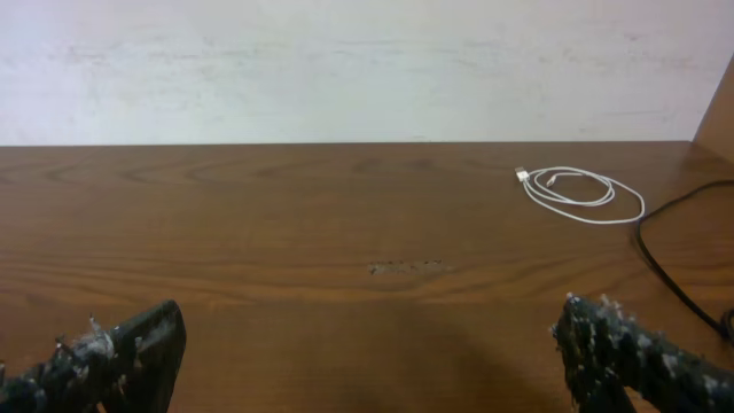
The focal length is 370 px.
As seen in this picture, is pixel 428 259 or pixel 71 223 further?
pixel 71 223

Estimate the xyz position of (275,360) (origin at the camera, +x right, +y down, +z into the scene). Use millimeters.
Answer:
(-65, 116, 275)

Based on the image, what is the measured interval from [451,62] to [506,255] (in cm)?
31.8

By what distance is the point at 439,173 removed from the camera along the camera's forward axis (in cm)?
52.6

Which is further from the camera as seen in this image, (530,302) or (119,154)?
(119,154)

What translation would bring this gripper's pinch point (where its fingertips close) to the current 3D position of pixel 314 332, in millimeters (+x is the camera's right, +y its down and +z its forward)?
(-39, 67, 203)

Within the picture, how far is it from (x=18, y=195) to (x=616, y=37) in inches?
33.51

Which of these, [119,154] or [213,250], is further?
[119,154]

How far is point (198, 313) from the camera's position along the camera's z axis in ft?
1.03

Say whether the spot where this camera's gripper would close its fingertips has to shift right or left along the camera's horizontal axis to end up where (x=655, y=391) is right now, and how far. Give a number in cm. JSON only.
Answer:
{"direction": "right", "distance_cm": 5.0}

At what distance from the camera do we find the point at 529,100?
58.4cm

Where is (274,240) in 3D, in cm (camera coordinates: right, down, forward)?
(-9.5, 3.8, 39.9)

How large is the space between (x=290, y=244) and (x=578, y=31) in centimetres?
50.5

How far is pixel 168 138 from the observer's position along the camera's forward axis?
24.19 inches

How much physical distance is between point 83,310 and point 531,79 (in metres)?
0.62

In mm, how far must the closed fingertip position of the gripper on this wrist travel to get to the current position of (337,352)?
202

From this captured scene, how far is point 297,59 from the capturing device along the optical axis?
55.1 cm

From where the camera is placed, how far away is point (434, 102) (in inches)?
23.05

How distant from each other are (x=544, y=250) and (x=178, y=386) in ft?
1.14

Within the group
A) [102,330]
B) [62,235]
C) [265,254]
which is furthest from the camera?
[62,235]

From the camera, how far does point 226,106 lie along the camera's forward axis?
1.926ft

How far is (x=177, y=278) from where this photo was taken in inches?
13.77

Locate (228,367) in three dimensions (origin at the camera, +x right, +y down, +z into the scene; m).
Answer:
(-0.098, 0.119, 0.270)

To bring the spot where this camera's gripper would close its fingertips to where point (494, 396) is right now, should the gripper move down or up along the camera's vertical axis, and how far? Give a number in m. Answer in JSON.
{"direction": "down", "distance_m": 0.095}

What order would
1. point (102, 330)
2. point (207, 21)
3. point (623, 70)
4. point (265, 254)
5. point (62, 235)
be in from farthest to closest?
point (623, 70), point (207, 21), point (62, 235), point (265, 254), point (102, 330)

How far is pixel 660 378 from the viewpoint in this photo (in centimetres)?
6.2

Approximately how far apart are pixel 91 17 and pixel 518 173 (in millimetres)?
641
